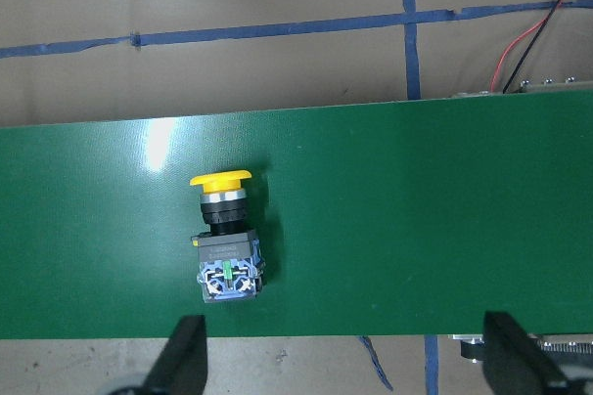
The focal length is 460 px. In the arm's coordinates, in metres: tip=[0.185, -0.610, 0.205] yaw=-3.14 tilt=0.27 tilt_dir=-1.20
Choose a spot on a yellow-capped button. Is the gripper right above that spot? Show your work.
Yellow-capped button: at (220, 182)
Going straight down, the gripper lands at: (348, 278)
Error right in the image ≈ -0.076 m
Error up in the image ≈ 0.062 m
Image right, in the arm's axes = (cos(yaw), sin(yaw)) = (cos(-3.14), sin(-3.14)) = (-1.000, -0.002)
Image up, in the arm's axes = (-sin(yaw), cos(yaw)) = (0.002, -1.000)
Move = error right × image right + error up × image up = -0.076 × (-1.000, -0.002) + 0.062 × (0.002, -1.000) = (0.076, -0.062) m
Goal = tip + move = (0.185, -0.610) + (0.076, -0.062) = (0.261, -0.672) m
Distance to move = √(0.076² + (-0.062)²) = 0.098 m
Lined up (within 0.02 m)? 0.098 ≥ 0.02, so no
